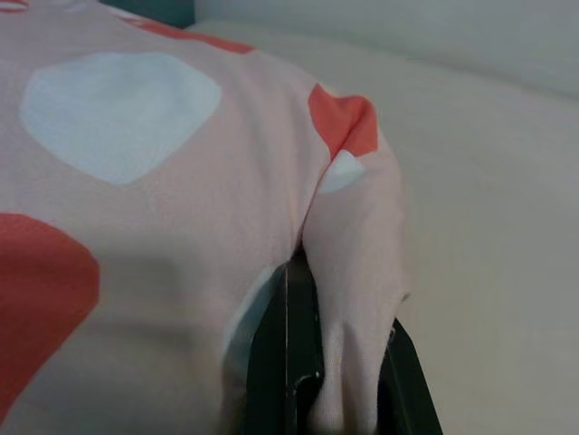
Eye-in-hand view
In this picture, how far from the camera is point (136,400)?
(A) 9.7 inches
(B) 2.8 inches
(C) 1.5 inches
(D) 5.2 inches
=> B
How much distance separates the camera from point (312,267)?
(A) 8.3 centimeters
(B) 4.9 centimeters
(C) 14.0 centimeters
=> A
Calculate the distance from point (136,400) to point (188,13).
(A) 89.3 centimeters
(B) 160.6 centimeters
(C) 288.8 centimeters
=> A
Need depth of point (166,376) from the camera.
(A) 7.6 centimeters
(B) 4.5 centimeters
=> A
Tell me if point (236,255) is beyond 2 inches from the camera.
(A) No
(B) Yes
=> B
